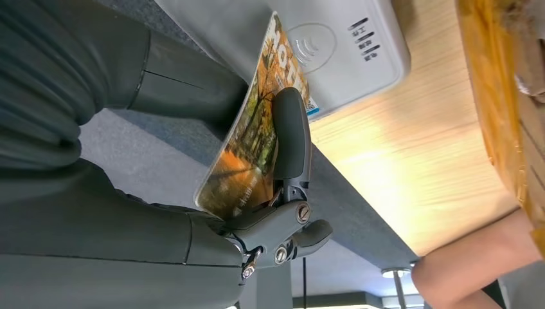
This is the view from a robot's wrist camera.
Work out which of the point at (215,33) and the point at (457,43) is closer to the camera.
the point at (215,33)
What distance separates the point at (253,24) from the camera?
127 millimetres
what is distance of the point at (248,43) to the camera
135 millimetres
What's the camera depth reading for the point at (197,31)?
131 millimetres
Let me know the depth of the point at (191,29).
130 millimetres
